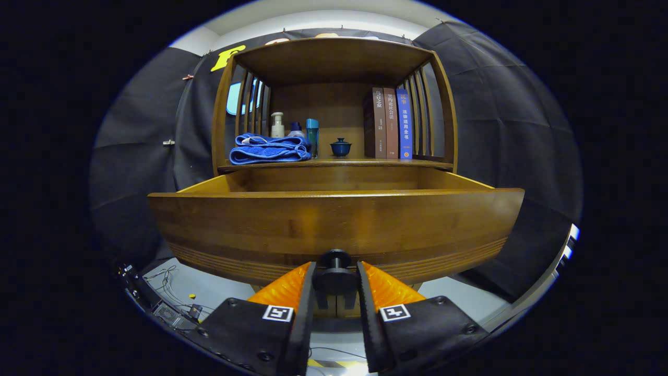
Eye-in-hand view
**Question:** Would you say the dark blue lidded cup at x=340, y=148 lies more than 1 metre from where the camera is?
**Answer:** Nope.

**Question:** Depth estimate for point x=251, y=179, please. (Unit: metres) No need to be exact. Number only.
**Answer:** 0.37

**Question:** Where along the depth axis is point x=259, y=98, counting from the camera, in metres? No need to be exact. Number only.
**Answer:** 0.47

**Question:** nearer the camera? the bright blue folded towel at x=270, y=149 or the round black knob at x=335, y=259
**Answer:** round black knob

**Question:** What's the distance to the glossy honey-brown wooden drawer at x=334, y=224 from the camera position, in metres? No need to be exact. Number only.
**Answer:** 0.14

**Question:** Determine whether point x=252, y=181 is located at a distance greater than 0.6 metres from the camera.
**Answer:** Nope.

**Question:** What's the as-the-crow-flies distance from the bright blue folded towel at x=270, y=149 to point x=261, y=172, in metres? No need to be exact. Number only.
**Answer:** 0.08

**Question:** Kindly provide the distance between the glossy honey-brown wooden drawer at x=334, y=224 and the dark blue lidded cup at x=340, y=148. (Unit: metres) No need to be exact. Number only.
**Answer:** 0.44

